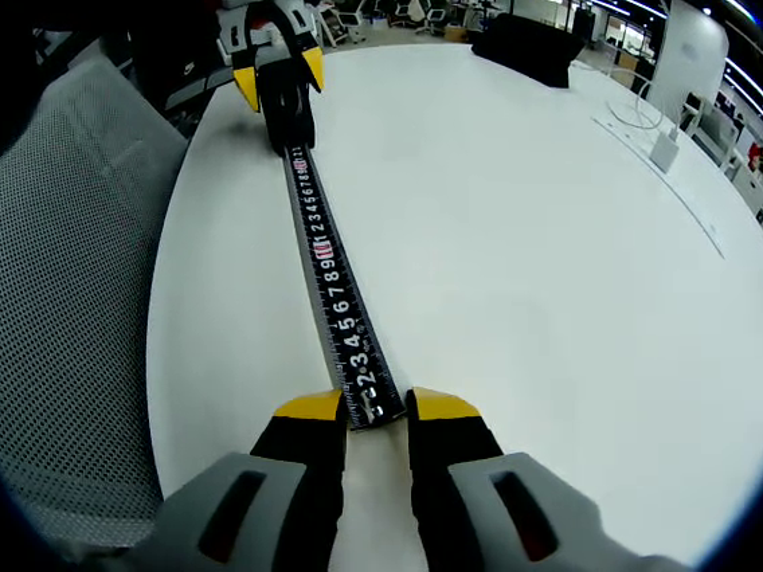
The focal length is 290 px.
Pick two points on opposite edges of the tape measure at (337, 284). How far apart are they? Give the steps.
Real size ≈ 2.6 cm
Edges: (310, 294), (354, 278)
Size in pixels = √((354 - 310)² + (294 - 278)²) = 47 px
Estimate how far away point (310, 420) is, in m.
0.076
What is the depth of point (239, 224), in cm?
20.3
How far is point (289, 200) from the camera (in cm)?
21.4
